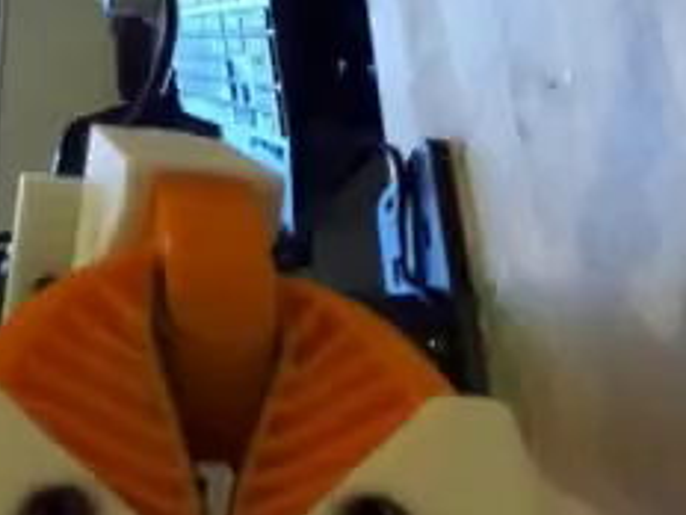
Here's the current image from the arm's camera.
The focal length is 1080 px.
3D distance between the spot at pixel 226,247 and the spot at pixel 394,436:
4.4 centimetres
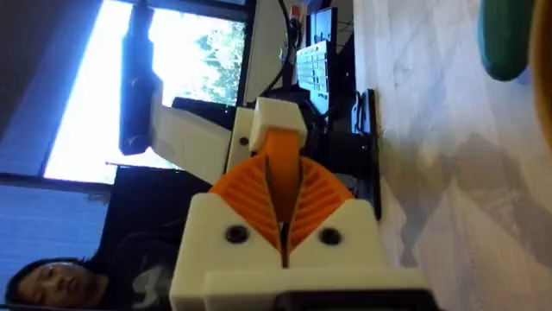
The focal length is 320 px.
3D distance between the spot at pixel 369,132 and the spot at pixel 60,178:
249.8 centimetres
